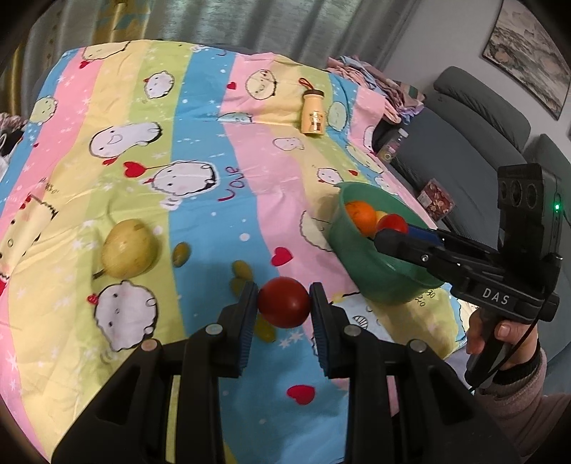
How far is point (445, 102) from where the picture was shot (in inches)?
27.55

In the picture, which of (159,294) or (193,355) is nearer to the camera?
(193,355)

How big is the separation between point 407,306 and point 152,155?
0.495m

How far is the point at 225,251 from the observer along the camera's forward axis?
10.20 inches

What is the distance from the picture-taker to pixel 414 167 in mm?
725

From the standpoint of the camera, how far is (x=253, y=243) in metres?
0.277

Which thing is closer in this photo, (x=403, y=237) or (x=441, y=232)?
(x=403, y=237)

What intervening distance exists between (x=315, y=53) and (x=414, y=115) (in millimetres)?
631

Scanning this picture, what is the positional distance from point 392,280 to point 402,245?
0.102 metres

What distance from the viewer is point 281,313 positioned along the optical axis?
106 millimetres

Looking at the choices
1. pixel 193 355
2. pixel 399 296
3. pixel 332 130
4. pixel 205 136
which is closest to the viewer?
pixel 193 355

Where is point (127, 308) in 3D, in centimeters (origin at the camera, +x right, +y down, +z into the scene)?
(-15.8, 7.4, 16.7)

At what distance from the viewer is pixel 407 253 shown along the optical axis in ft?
0.442

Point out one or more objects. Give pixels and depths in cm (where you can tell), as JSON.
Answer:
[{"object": "small yellow bottle", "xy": [313, 113], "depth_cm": 55.2}, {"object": "bowl", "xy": [360, 264], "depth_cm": 23.9}, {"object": "red tomato", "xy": [283, 303], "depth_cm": 10.7}, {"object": "yellow pear", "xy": [129, 247], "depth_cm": 16.8}, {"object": "grey sofa", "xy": [474, 142]}]

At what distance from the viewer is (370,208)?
321 millimetres

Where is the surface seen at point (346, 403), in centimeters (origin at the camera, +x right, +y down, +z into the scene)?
(5.4, 15.3, 14.7)

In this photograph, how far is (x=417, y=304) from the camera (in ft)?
0.990

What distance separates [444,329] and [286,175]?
39.5 centimetres
